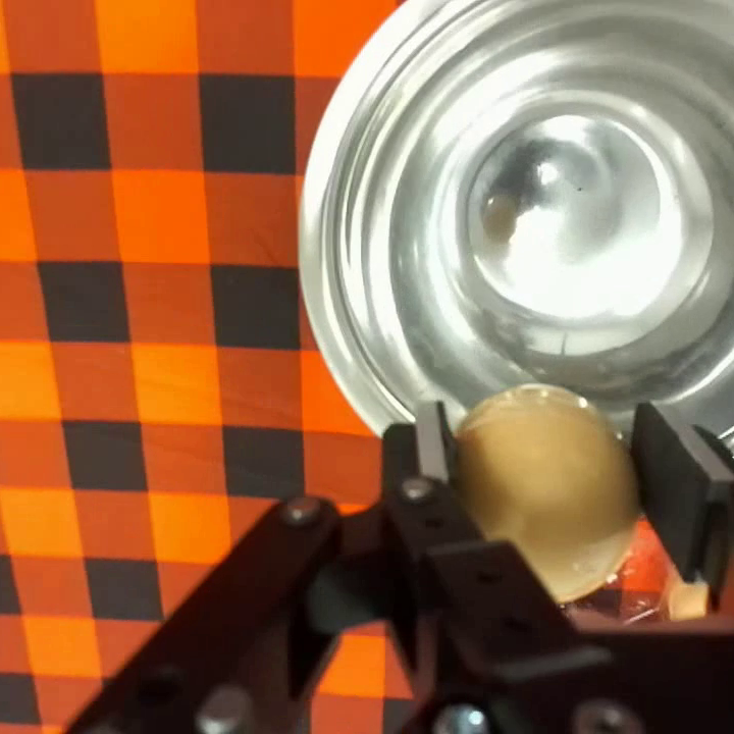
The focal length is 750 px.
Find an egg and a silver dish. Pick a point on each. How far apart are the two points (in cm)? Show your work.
Egg: at (548, 490), depth ≈ 14.7 cm
Silver dish: at (585, 265), depth ≈ 32.0 cm
Difference in the image plane ≈ 8.4 cm
Depth difference = 32.0 - 14.7 = 17.3 cm
Total distance = sqrt(difference in the image plane^2 + depth difference^2) = sqrt(8.4^2 + 17.3^2) = 19.2 cm
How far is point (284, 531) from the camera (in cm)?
11.3
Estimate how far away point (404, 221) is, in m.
0.287
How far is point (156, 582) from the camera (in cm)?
40.4
